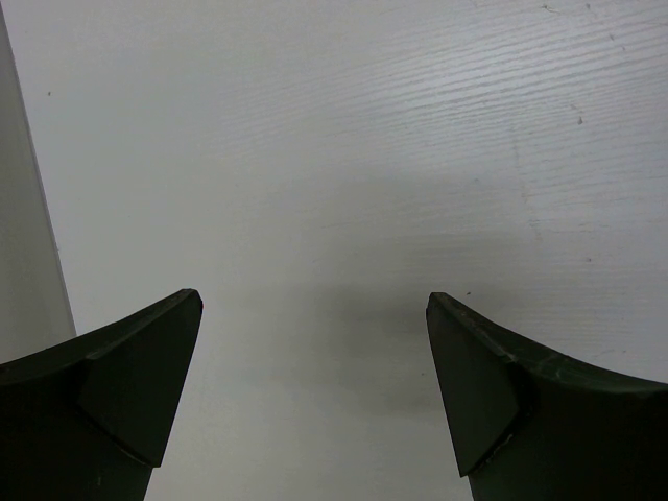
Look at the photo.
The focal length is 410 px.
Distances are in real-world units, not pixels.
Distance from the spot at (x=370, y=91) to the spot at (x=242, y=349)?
0.200 metres.
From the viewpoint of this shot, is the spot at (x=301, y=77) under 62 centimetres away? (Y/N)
Y.
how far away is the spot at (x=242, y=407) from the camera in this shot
0.318 metres.
